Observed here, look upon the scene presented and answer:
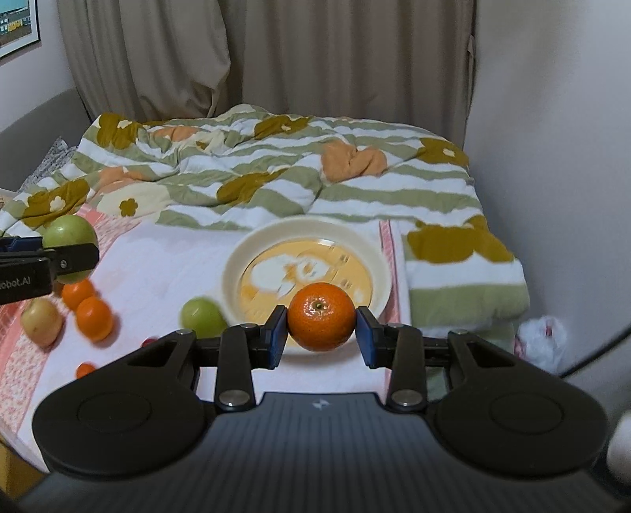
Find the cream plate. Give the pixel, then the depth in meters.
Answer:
(237, 261), 0.367 meters

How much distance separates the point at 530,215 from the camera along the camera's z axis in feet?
2.348

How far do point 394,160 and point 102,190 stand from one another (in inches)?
40.71

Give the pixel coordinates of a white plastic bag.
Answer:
[542, 341]

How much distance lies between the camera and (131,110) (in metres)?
1.300

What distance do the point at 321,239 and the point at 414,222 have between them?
0.350 meters

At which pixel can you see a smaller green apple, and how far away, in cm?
(202, 316), 28.2 cm

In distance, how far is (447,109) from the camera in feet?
4.077

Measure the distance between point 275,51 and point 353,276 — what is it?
4.168ft

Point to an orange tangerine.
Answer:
(322, 318)

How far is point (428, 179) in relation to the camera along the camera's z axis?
85.2 cm

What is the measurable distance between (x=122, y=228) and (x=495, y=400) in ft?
1.966

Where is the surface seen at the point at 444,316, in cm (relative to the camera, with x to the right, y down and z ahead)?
(22.4, 13.1, 48.2)

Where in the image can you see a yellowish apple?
(42, 322)

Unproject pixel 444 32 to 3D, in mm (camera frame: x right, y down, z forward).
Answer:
(562, -941, 987)

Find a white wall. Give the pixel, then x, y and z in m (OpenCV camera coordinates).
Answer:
(552, 158), at (0.629, -0.226, 0.584)

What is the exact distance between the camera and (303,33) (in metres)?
1.101

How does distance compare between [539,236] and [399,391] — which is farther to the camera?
[539,236]

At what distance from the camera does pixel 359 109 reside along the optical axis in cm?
134.1

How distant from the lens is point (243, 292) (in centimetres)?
35.2

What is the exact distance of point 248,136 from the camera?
3.660ft

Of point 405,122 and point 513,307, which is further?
point 405,122

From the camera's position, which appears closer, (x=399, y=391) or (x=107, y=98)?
(x=399, y=391)
